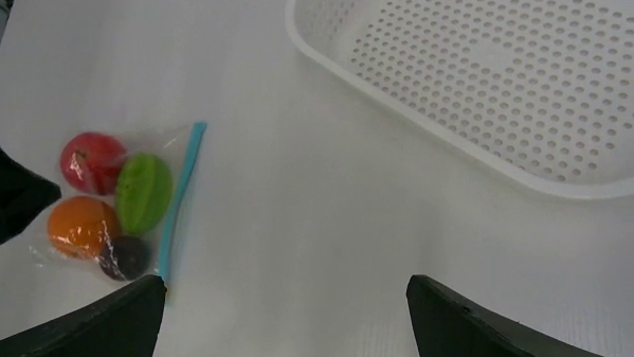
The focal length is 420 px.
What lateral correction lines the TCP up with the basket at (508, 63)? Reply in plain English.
Should be 20.4 cm right.
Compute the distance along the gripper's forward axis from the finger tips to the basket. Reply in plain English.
Roughly 28.2 cm.
